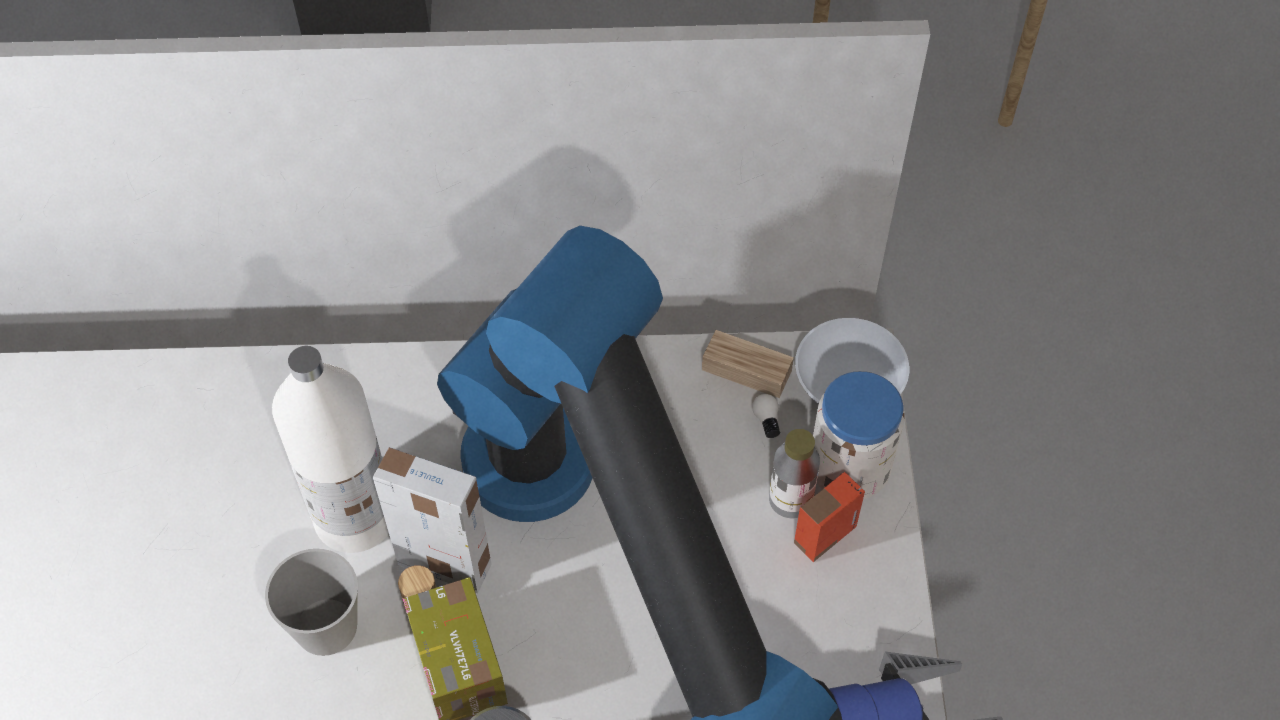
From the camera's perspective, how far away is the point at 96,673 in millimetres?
1662

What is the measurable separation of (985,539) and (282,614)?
138.6 centimetres

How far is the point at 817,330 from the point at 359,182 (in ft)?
1.780

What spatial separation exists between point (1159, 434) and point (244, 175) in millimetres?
1663

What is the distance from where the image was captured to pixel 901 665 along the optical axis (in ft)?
5.099

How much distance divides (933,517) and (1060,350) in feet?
1.358

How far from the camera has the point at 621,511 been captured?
4.707 ft

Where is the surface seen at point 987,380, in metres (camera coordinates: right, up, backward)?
(0.602, -0.036, -2.842)

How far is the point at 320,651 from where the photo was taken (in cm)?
165.5

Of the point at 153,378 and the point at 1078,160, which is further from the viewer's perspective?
the point at 1078,160

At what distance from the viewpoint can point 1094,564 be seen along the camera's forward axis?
104.47 inches

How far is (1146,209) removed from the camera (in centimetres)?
304.2

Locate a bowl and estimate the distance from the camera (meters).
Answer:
[849, 354], 1.862 meters

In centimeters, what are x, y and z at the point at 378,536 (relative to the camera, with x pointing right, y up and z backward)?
(-27.5, -18.6, -172.8)

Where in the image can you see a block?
(747, 363)

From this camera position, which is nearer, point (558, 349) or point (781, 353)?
point (558, 349)

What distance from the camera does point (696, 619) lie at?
1420 mm

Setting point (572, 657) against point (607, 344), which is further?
point (572, 657)

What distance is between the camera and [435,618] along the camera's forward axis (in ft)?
5.290
